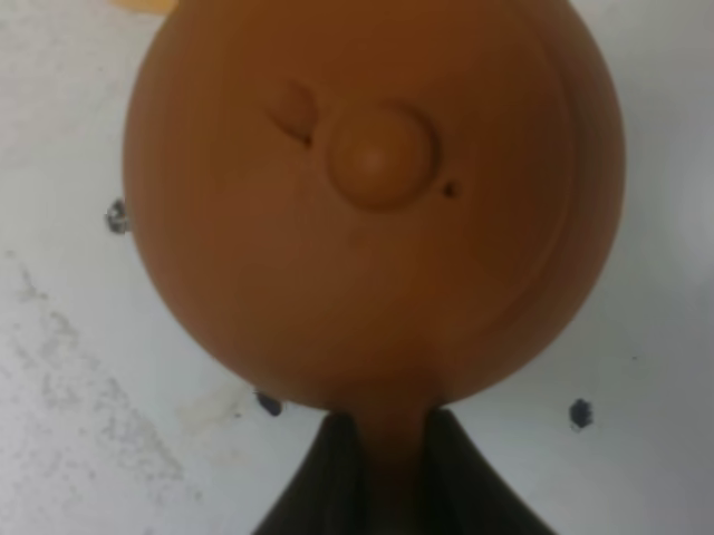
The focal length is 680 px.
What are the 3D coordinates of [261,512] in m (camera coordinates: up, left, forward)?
(-0.077, 0.031, 0.217)

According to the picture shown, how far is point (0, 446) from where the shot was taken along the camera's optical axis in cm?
20.1

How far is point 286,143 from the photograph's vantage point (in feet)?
0.507

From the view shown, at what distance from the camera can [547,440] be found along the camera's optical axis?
0.236 m

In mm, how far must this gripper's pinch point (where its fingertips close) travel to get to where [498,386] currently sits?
121

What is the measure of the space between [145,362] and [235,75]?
0.324 feet

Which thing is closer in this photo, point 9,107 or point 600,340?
point 9,107

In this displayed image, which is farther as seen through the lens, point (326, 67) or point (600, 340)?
point (600, 340)

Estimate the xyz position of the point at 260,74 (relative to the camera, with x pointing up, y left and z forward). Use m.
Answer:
(0.044, 0.022, 0.153)

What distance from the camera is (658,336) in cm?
24.3

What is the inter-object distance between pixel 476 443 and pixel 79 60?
6.85 inches

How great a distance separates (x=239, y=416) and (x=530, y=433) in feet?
0.325

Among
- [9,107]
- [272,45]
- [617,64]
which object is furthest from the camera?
[617,64]

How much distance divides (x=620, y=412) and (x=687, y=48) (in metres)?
0.131

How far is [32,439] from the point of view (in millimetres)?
203

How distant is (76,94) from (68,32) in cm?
1.8

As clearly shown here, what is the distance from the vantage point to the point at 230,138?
15.3 cm

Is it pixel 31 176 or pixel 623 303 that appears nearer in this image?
pixel 31 176

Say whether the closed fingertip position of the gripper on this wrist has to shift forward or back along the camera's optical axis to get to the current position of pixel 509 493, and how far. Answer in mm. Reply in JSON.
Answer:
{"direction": "back", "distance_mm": 31}

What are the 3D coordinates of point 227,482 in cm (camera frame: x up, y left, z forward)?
(-6.7, 4.1, 21.5)

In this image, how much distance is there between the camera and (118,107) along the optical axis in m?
0.205

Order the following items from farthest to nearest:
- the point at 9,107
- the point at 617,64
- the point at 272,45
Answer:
the point at 617,64 → the point at 9,107 → the point at 272,45

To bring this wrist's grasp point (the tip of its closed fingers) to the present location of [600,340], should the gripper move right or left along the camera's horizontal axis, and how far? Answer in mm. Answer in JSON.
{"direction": "right", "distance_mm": 82}

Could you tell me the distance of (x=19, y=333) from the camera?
0.201m

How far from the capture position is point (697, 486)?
0.812 feet

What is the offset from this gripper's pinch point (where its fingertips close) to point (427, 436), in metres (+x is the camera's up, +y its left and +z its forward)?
(0.004, -0.008, -0.016)
